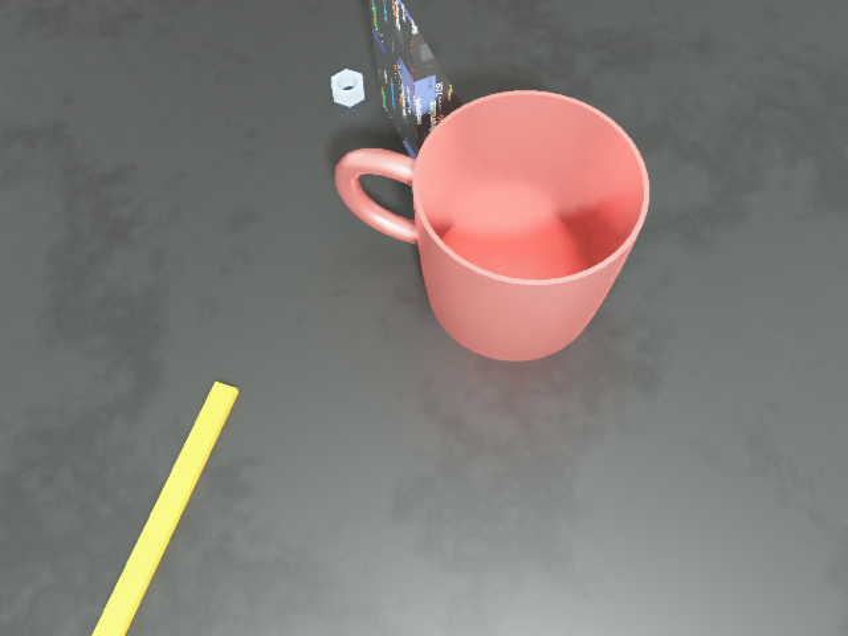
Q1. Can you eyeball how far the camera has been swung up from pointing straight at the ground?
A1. About 25°

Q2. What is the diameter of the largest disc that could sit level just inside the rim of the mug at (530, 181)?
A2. About 3.2 inches

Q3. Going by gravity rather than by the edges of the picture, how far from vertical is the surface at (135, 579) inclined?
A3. About 89°

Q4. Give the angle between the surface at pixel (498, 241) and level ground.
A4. About 0°

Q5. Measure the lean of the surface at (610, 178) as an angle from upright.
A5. About 1°

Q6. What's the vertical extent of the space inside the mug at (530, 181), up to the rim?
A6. About 2.8 inches

